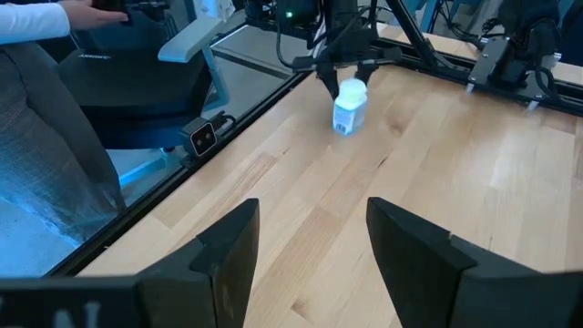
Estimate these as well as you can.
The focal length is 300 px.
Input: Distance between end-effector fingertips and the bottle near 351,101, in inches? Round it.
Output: The gap is 15in.
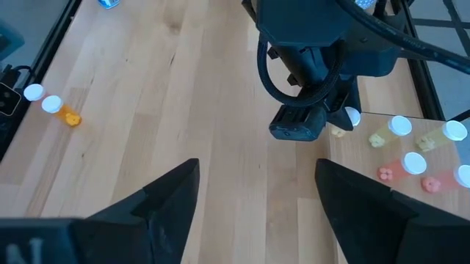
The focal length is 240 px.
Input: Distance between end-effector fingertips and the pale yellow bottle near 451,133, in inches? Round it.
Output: The gap is 13in.
